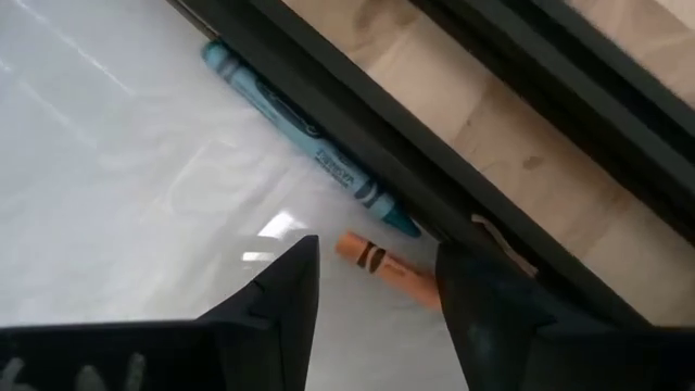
Which of the orange crayon at column 373, row 259 or the blue crayon at column 220, row 59 could be slid left, as the camera sees it, without getting any closer to the other?
Answer:
the blue crayon
If you stood where the camera is, facing the same way, which way, left or right, would you turn your head to look straight at the blue crayon at column 220, row 59?
Answer:
left
